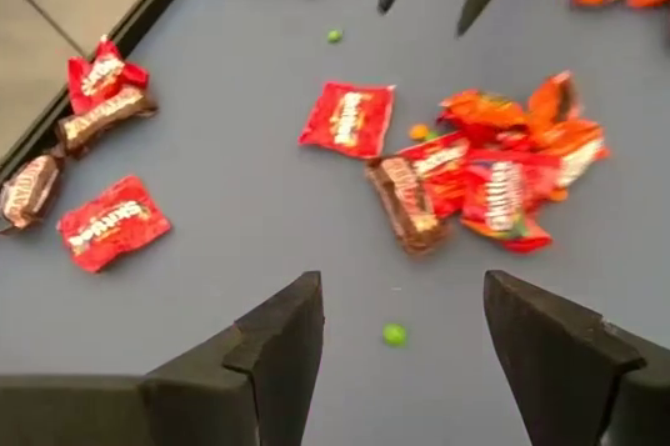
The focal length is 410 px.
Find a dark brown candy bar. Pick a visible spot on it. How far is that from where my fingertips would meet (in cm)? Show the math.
Where the fingertips would meet: pixel (403, 295), depth ≈ 11.0 cm
Dark brown candy bar: pixel (419, 227), depth ≈ 30.1 cm
Ahead = object depth − fingertip depth = 30.1 − 11.0 = 19.1 cm
Right of the fingertips ≈ 3.0 cm
Down from the fingertips ≈ -1.7 cm
Straight-line distance = √(ahead² + right² + down²) = √(19.1² + 3.0² + (-1.7)²) = 19.4 cm
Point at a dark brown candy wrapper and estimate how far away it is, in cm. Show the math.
Location: (30, 190)
Opposite edges: (2, 233), (52, 155)
Span in pixels = √((52 − 2)² + (233 − 155)²) = 93 px
Actual span ≈ 7.9 cm
Distance from the camera = focal length × actual span ÷ span in pixels = 410 × 7.9 ÷ 93 = 34.8 cm
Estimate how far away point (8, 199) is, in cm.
34.9
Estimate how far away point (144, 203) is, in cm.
35.6
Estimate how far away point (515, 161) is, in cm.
31.6
